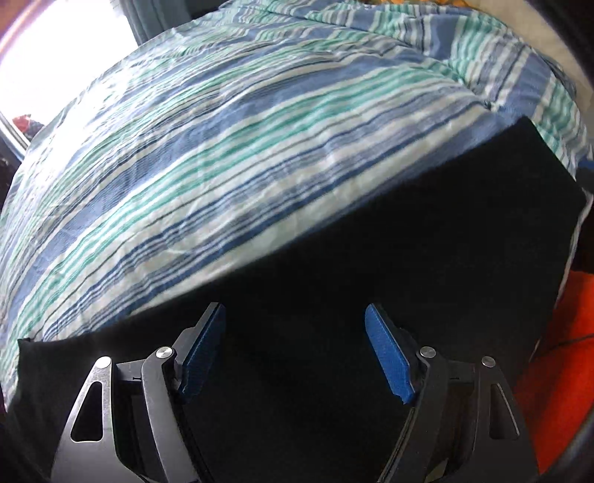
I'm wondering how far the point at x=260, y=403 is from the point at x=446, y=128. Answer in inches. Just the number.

10.0

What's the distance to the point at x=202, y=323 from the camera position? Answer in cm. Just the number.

9.5

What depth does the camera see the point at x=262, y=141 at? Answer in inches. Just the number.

7.2

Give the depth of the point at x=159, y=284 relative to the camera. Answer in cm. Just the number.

13.6

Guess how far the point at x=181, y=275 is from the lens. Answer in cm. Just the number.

13.6

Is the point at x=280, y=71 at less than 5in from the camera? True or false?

False.

